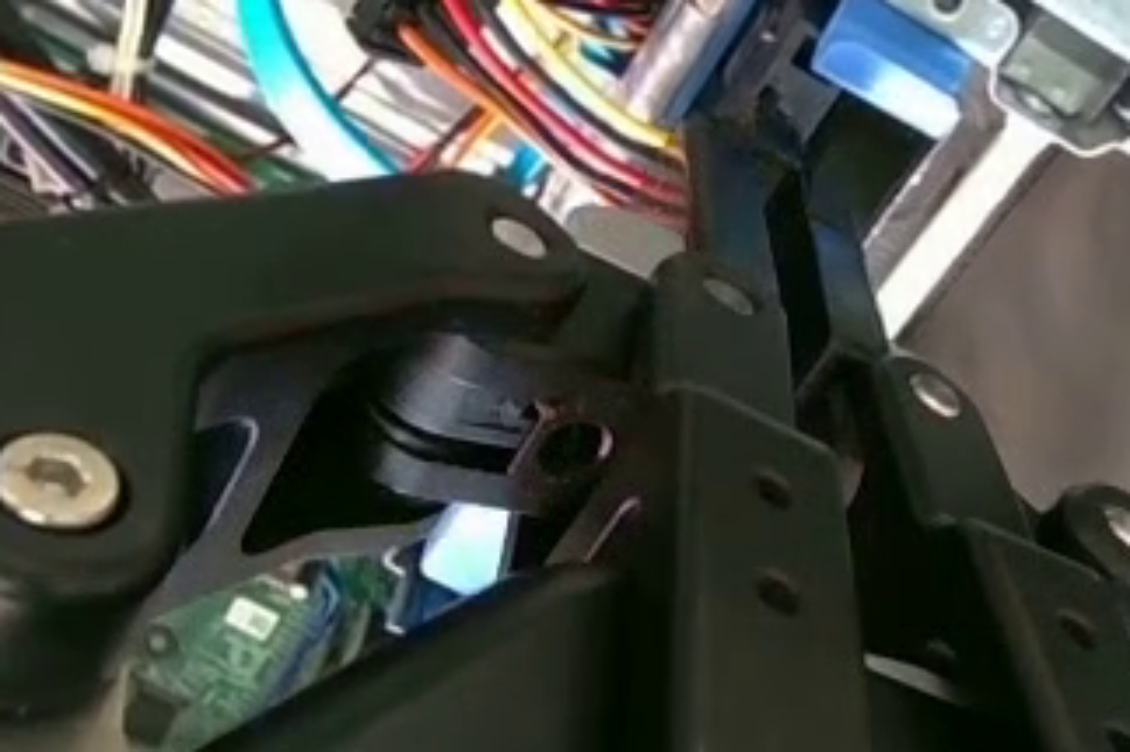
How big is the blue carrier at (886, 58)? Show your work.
True size ≈ 1.7 cm
Edge pixels: (825, 24), (960, 99)
Apparent size = sqrt((960 - 825)^2 + (99 - 24)^2) = 154 px
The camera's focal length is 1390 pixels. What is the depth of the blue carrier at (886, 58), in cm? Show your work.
Depth = focal length * true size / apparent size = 1390 * 1.7 / 154 = 15.3 cm
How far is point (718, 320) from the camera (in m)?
0.116
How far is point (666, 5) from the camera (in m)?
0.169
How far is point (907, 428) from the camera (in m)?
0.118
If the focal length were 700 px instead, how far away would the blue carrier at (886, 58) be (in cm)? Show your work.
Depth = focal length * true size / apparent size = 700 * 1.7 / 154 = 7.7 cm
